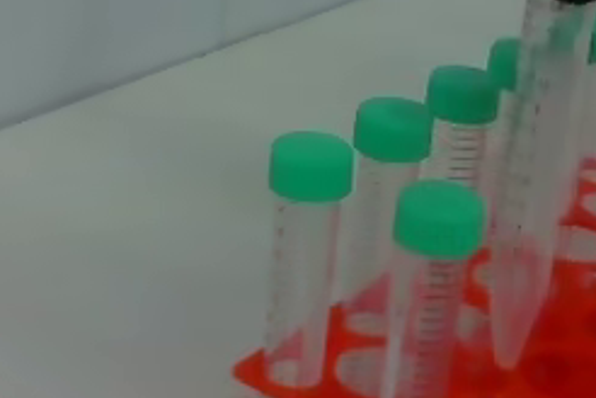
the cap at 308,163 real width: 2.0 cm
